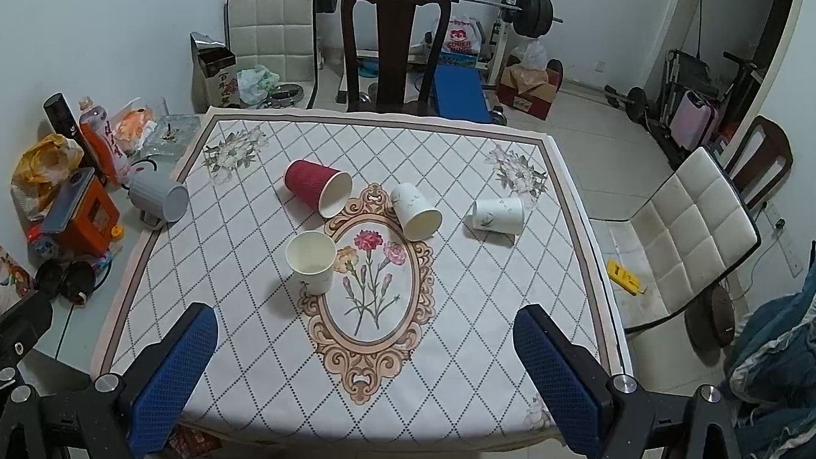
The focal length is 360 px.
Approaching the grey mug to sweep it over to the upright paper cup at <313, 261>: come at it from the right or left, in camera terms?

left

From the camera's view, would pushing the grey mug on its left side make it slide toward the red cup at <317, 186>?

yes

